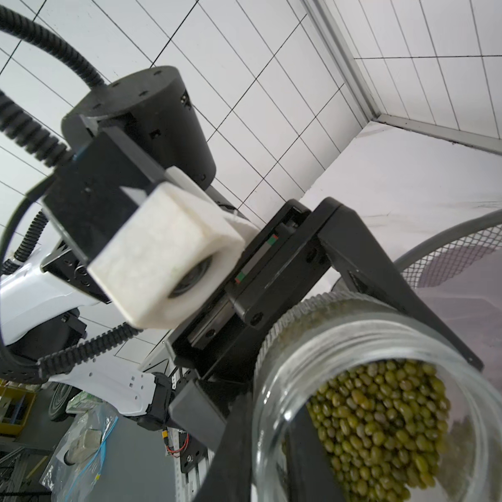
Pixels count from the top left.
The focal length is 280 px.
- I'm teleoperating. How do I nudge the gripper in its own frame to get to the jar at (339, 331)?
- Right 0.8 inches, up 1.1 inches, forward 0.2 inches
